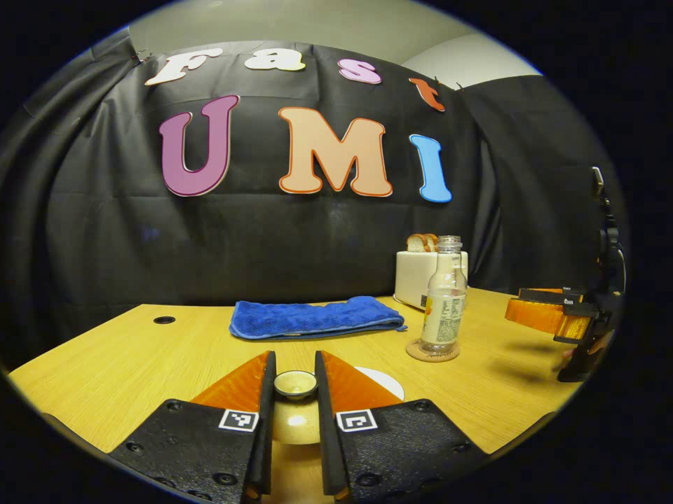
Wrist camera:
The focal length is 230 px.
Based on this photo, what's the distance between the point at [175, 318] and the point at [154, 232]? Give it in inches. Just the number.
11.1
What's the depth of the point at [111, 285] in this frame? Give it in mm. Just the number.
364
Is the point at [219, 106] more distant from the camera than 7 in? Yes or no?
yes
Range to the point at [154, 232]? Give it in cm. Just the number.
46.2
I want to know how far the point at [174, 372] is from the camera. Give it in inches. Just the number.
7.7
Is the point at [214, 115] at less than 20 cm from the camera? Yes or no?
no
